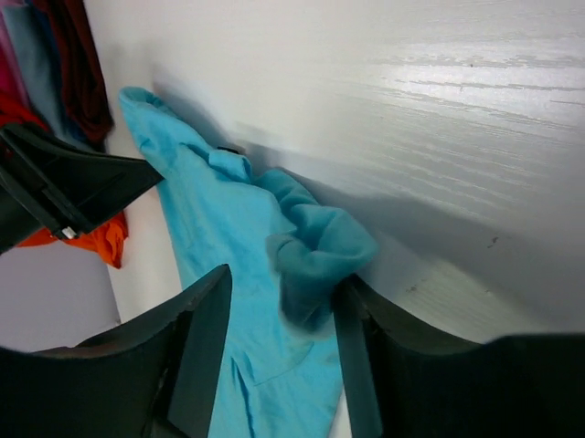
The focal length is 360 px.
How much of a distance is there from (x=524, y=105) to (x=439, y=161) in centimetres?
3.4

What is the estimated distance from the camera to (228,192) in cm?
22.1

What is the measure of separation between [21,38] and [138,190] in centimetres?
25.7

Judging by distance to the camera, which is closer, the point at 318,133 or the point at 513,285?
the point at 513,285

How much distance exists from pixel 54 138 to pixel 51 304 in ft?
2.029

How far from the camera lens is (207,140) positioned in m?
0.276

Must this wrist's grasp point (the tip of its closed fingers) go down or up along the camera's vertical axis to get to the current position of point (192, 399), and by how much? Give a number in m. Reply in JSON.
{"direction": "down", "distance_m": 0.021}

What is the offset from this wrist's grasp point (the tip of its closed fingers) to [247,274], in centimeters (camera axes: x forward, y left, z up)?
(9.8, 2.7, -1.7)

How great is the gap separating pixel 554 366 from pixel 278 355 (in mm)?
234

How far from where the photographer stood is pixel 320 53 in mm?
168

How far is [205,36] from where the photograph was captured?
239mm

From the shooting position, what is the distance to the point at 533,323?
0.128m

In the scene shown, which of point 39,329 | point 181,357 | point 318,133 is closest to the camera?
point 181,357

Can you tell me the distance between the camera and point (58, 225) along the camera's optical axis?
283 millimetres

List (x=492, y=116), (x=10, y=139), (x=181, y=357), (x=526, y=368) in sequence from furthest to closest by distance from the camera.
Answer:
(x=10, y=139), (x=492, y=116), (x=181, y=357), (x=526, y=368)

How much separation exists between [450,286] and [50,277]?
2.720 ft

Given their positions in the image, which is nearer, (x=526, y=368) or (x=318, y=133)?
(x=526, y=368)

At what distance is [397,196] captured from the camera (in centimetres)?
15.8

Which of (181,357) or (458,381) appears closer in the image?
(458,381)

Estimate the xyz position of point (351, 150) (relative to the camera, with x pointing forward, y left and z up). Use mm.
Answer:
(170, -27, 34)

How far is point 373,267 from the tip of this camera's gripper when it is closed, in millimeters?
54

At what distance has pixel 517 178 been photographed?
118 millimetres

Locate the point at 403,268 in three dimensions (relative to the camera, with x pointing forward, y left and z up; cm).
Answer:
(16.6, -5.0, -2.2)

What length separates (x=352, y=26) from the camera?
149mm

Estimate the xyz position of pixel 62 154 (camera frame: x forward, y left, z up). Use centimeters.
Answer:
(28.6, 18.5, 5.4)

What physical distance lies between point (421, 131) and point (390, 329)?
90 millimetres

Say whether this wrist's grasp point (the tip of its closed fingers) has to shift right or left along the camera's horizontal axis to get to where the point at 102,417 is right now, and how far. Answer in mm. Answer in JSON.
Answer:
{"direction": "left", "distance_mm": 22}
